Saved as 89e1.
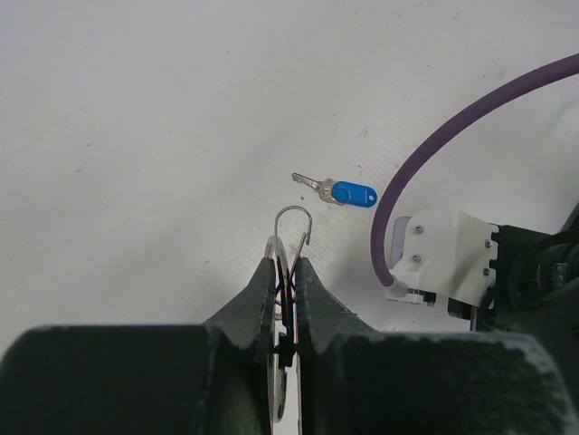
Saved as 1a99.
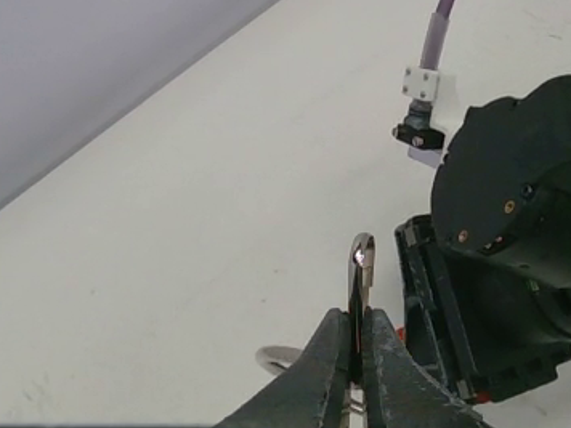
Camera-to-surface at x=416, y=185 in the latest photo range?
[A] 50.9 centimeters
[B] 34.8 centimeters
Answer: [A]
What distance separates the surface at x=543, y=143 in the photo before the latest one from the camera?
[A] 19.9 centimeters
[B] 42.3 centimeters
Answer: [B]
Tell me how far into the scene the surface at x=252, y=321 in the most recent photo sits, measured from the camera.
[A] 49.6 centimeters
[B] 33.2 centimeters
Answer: [A]
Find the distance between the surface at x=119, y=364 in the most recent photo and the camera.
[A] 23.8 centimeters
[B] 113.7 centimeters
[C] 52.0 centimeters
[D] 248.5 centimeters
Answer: [C]
